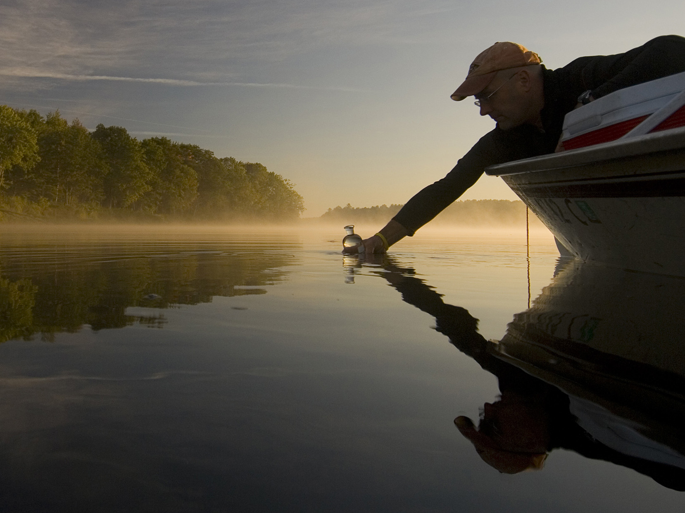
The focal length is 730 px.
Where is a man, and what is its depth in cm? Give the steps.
Location: (533, 112)
Edges: (364, 240), (681, 36)
Size in pixels = √((681 - 364)² + (240 - 36)²) = 377 px
Physical size ≈ 120.0 cm
Distance = focal length · physical size / size in pixels = 730 · 120.0 / 377 = 232.4 cm
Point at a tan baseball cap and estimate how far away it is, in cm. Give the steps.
Location: (493, 65)
Edges: (451, 94), (525, 47)
Size in pixels = √((525 - 451)² + (94 - 47)²) = 88 px
Physical size ≈ 28.0 cm
Distance = focal length · physical size / size in pixels = 730 · 28.0 / 88 = 232.3 cm
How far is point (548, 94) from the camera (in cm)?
226.5
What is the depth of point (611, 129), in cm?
185.1
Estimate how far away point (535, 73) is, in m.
2.294
